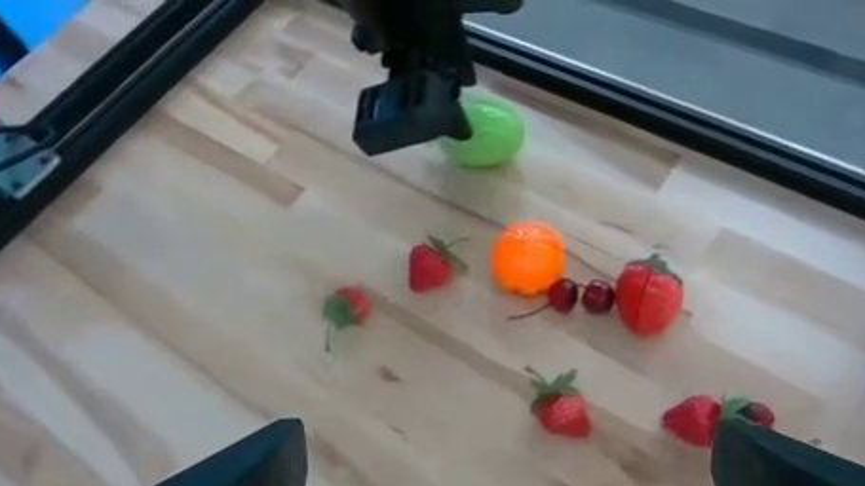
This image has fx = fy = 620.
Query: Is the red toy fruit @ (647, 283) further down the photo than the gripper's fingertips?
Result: No.
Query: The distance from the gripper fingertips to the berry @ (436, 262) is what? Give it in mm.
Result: 339
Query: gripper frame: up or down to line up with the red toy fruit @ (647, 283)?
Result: down
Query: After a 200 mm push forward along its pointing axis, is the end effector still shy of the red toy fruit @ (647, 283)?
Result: Yes.
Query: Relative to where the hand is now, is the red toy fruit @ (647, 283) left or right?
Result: right
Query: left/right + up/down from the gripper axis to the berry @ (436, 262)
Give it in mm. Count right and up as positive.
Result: [-34, -49]
